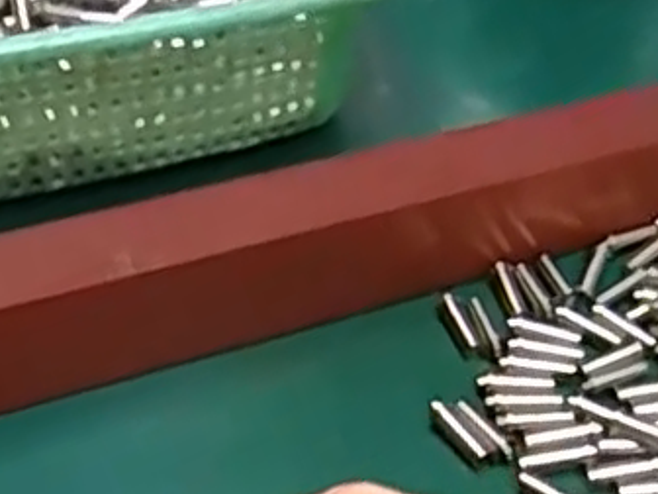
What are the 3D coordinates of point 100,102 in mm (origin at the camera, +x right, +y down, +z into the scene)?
(-64, -40, 344)

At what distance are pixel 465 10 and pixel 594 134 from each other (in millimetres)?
172

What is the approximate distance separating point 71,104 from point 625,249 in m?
0.169

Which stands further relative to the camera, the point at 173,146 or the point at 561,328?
the point at 173,146

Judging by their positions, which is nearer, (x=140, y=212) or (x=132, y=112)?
(x=140, y=212)

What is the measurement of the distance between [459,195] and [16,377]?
0.126 m

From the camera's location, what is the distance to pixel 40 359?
0.304 meters

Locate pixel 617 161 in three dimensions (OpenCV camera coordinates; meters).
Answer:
(0.086, -0.025, 0.343)

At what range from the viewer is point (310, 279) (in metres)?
0.324

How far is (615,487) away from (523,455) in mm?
25

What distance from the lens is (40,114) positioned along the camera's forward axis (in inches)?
13.36

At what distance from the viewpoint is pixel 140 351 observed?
0.318m

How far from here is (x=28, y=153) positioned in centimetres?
35.1

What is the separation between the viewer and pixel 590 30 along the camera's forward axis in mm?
515

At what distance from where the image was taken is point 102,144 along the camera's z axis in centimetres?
35.8

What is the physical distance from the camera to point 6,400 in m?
0.311

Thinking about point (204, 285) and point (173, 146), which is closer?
point (204, 285)

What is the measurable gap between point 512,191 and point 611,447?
79 mm

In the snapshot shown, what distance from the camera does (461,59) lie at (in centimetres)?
50.4

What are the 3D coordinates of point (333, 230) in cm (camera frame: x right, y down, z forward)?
(0.2, -0.4, 31.6)
